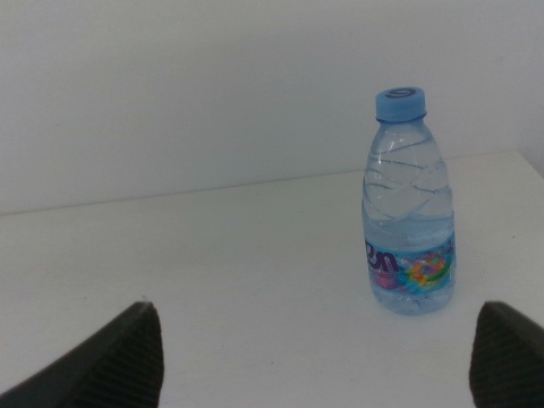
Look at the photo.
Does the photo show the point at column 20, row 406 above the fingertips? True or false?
false
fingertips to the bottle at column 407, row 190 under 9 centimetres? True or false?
false
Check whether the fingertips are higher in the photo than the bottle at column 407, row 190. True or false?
false
